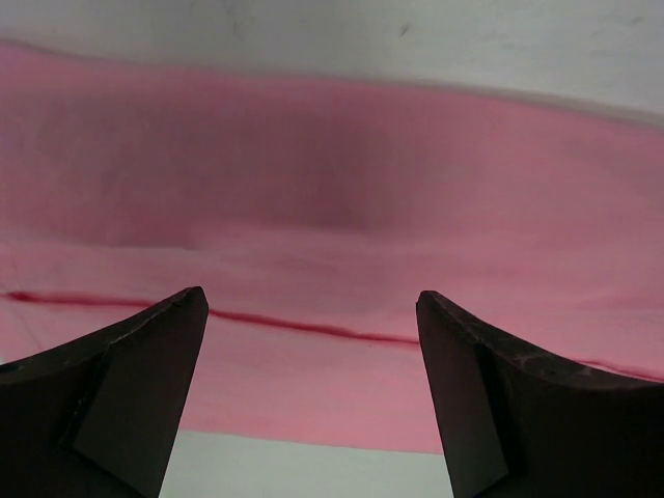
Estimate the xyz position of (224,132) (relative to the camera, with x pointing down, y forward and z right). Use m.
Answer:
(-0.045, 0.151, -0.037)

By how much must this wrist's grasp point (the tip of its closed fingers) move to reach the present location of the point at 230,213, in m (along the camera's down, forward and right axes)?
(-0.033, 0.022, -0.034)

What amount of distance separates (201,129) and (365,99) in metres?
0.061

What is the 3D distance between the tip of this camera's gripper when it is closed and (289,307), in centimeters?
5.6

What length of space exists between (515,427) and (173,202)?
0.480 feet

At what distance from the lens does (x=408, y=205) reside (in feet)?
0.551

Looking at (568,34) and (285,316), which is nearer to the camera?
(568,34)

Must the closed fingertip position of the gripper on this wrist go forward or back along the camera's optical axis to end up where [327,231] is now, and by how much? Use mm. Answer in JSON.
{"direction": "forward", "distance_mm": 27}

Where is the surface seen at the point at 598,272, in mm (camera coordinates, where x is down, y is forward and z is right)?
(9, 186, 127)

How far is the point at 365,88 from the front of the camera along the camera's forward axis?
14.1 cm

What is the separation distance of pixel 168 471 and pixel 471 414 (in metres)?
0.290

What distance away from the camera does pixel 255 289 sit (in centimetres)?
19.7

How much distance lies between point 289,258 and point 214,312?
5.4 cm

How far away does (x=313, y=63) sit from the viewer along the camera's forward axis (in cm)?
13.7

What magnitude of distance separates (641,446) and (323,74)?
12.9cm

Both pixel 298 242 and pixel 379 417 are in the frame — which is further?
pixel 379 417

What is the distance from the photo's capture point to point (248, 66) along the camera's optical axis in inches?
5.42

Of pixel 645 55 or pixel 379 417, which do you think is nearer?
pixel 645 55

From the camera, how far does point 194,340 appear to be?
14.1 centimetres

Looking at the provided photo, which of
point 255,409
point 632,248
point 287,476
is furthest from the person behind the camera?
point 287,476

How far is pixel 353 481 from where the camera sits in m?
0.312

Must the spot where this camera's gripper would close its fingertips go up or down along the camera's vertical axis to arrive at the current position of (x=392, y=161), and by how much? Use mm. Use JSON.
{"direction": "up", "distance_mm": 52}

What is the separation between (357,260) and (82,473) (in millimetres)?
130

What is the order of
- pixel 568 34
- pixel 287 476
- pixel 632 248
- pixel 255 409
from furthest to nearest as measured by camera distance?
1. pixel 287 476
2. pixel 255 409
3. pixel 632 248
4. pixel 568 34

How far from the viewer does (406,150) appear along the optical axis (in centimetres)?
15.4

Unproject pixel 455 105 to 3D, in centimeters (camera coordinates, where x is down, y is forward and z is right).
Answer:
(-5.2, 14.4, 4.7)

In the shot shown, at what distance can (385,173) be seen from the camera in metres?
0.160
